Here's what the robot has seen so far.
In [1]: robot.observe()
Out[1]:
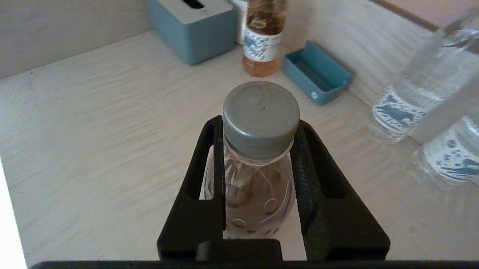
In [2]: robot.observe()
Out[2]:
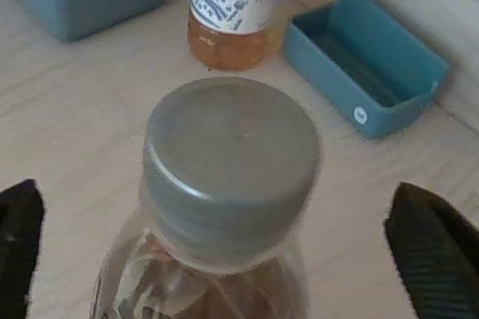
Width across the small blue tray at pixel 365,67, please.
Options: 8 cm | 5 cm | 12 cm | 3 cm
8 cm
